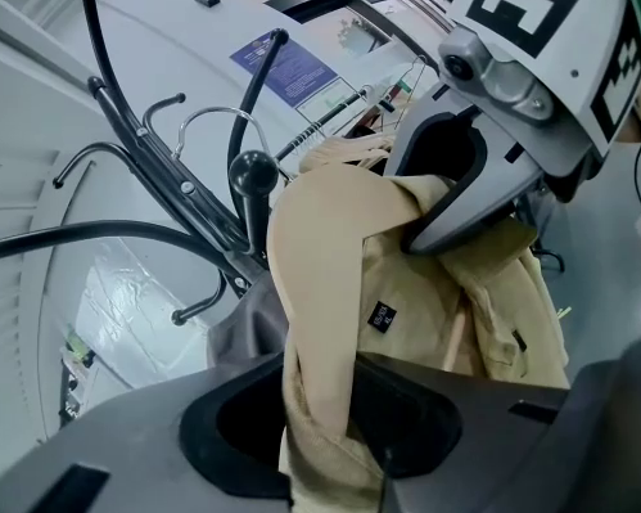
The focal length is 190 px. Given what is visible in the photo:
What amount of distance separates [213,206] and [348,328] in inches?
6.20

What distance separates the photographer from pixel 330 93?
74.2 cm

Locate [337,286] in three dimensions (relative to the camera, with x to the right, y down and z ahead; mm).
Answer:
(8, 14, 90)

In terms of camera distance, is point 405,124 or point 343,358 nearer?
point 343,358

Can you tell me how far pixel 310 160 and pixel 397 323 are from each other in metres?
0.58

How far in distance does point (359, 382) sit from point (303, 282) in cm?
5.2

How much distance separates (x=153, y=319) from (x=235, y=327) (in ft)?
1.31

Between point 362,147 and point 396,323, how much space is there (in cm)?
53.5

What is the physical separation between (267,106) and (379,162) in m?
0.60

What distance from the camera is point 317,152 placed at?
578 mm

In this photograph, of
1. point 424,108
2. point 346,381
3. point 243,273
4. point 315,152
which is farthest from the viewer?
point 315,152

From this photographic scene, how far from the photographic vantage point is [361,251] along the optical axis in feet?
0.32

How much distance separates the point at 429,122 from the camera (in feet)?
0.36

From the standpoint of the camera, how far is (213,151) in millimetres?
716

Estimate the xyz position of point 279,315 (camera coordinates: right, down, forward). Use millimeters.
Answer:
(-33, 47, 149)

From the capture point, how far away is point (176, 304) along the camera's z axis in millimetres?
362

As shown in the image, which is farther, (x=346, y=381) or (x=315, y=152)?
(x=315, y=152)

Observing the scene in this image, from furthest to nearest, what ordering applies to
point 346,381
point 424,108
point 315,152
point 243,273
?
point 315,152
point 243,273
point 424,108
point 346,381

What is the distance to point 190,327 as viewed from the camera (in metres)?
0.38

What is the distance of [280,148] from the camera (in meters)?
0.76

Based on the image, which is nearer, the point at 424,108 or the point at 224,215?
the point at 424,108

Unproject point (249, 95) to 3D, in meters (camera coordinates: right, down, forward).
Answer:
(-0.068, -0.159, 0.152)

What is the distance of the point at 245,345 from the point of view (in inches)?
5.23
